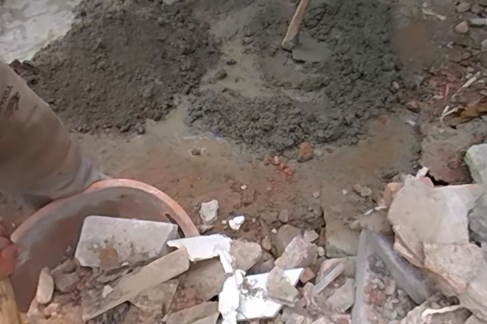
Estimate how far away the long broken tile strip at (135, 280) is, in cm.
72.7
